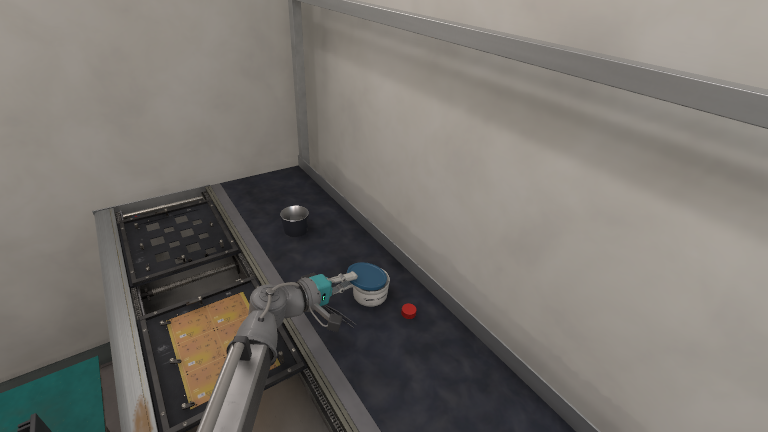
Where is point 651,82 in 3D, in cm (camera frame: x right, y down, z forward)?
(31.1, -15.5, 43.7)

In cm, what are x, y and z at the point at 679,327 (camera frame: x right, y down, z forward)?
(45.3, 17.1, 57.7)

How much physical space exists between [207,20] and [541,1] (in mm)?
1019

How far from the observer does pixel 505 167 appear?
76.4 cm

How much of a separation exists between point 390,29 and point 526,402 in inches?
34.93

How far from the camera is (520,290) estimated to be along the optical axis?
82.5 centimetres

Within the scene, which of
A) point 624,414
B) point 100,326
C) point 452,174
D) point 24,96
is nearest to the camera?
point 624,414

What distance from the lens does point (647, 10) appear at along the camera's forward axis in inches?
19.64

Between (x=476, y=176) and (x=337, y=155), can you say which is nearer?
(x=476, y=176)

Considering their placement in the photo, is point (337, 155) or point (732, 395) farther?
point (337, 155)

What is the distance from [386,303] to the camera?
899mm

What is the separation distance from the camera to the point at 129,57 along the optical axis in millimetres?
1109

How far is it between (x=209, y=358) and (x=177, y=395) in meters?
0.08

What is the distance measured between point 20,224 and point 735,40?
170.6 centimetres

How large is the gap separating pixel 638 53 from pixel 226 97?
1222mm

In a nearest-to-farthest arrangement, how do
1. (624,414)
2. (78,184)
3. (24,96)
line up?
(624,414) < (24,96) < (78,184)

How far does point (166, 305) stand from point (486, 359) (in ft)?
2.77

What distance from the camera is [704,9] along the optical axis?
1.485 ft

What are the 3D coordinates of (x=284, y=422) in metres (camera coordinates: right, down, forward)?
(-0.209, 0.434, 0.790)

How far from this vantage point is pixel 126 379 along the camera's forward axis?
706 mm

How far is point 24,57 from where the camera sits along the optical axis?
38.74 inches

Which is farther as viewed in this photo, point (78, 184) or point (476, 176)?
point (78, 184)

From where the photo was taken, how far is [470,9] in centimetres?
72.7
